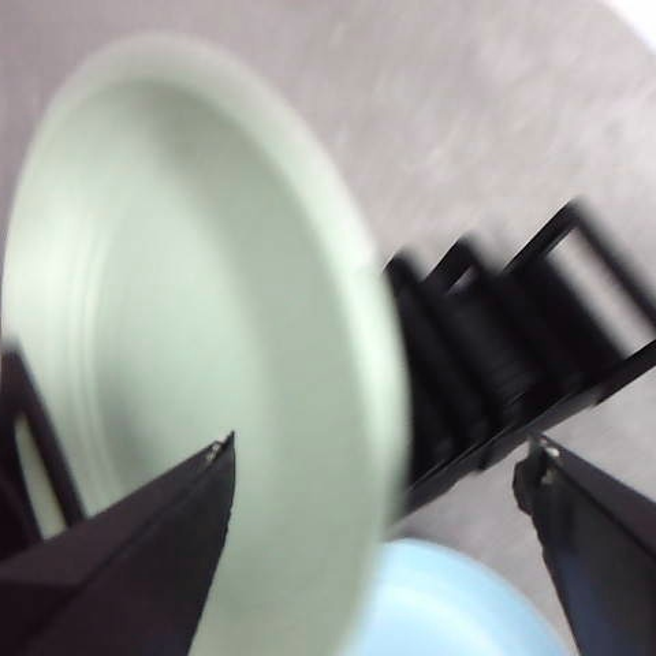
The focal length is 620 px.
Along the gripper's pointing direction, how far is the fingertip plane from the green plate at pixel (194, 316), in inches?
Around 3.3 in forward.
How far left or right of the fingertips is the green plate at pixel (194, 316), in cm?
My estimate is 6.4 cm to the left.
